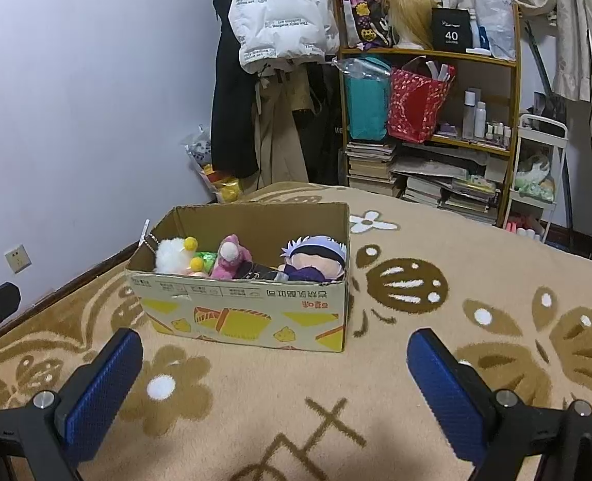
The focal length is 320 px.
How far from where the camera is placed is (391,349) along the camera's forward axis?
0.333 m

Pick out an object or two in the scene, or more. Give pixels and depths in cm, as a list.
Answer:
- open cardboard box (245, 310): 31.4 cm
- blanket (430, 310): 37.2 cm
- pink plush (229, 261): 34.7 cm
- white fluffy plush (172, 253): 34.1 cm

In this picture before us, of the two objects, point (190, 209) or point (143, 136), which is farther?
point (143, 136)

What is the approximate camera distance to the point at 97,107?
36.81 inches

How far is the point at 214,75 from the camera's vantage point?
1.276 metres

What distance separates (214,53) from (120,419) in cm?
143.8

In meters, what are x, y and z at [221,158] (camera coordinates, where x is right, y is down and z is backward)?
(-0.300, -0.334, -1.238)

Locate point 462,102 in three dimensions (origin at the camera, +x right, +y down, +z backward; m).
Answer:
(0.675, -0.545, -1.061)

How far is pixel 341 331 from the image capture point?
0.317 metres

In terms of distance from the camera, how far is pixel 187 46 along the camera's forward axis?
1125 millimetres

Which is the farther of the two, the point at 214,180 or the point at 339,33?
the point at 214,180

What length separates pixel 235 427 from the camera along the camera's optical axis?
0.876 ft

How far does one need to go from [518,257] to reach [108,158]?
129.2 centimetres

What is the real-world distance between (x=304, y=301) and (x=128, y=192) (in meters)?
1.130

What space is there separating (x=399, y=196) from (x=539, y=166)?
1.980 ft

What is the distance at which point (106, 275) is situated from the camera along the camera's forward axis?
0.504 meters

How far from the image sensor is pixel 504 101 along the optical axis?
39.38 inches
